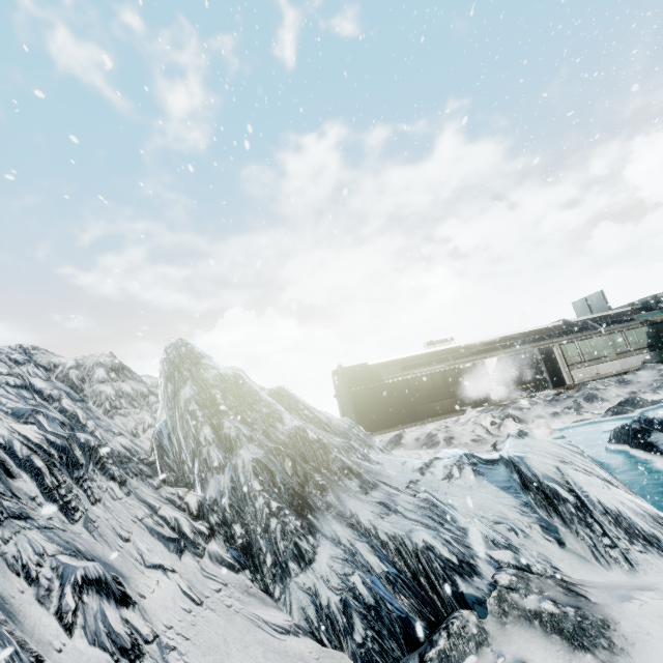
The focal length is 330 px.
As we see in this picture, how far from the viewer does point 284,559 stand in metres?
4.38

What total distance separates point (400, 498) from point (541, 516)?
2.22 metres

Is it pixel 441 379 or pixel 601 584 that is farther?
pixel 441 379

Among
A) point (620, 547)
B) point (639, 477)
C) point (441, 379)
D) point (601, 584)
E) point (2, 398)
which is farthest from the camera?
point (441, 379)

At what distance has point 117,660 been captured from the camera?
2.68m

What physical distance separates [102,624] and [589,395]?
20.0 meters

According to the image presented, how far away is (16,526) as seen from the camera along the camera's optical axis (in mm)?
3068

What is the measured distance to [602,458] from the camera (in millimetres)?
9805

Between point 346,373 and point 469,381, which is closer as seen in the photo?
point 469,381

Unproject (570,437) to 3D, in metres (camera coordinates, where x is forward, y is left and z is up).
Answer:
(13.34, -9.61, -4.27)

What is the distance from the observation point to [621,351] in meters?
22.3

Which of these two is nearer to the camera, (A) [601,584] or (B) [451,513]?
(A) [601,584]

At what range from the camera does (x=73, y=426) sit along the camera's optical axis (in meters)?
6.08

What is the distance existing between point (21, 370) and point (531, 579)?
9915 millimetres

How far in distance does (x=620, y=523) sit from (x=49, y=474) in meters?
7.34

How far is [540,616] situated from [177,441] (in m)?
6.17

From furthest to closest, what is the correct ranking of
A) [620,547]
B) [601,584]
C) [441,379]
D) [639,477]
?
[441,379], [639,477], [620,547], [601,584]

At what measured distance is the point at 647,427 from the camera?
9.15 metres

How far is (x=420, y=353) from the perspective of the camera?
80.2 feet

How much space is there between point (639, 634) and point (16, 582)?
5.71 meters

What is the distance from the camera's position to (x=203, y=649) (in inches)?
122

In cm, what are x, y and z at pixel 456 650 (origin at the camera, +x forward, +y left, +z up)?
(324, -122, -311)

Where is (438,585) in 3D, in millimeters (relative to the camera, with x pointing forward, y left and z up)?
(3875, -1253, -2973)
